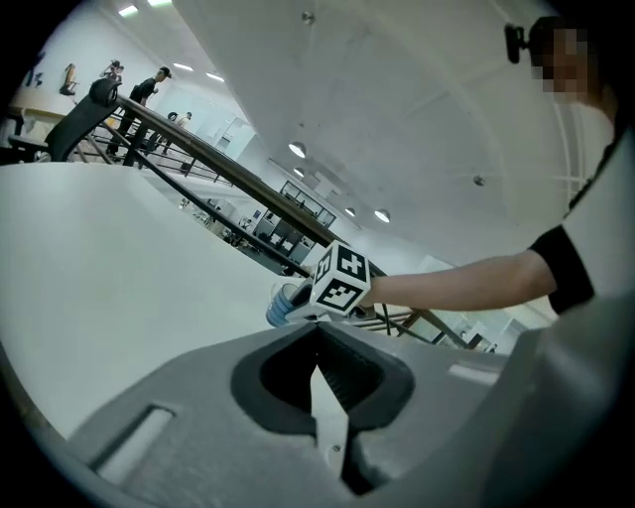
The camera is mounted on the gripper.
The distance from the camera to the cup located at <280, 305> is 331 millimetres.
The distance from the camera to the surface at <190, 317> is 226 millimetres.
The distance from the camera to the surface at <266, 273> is 581 millimetres.
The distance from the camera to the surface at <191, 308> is 245 millimetres.
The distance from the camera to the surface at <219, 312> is 290 millimetres.
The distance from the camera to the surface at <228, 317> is 295 millimetres.
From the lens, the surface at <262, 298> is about 437 millimetres away.
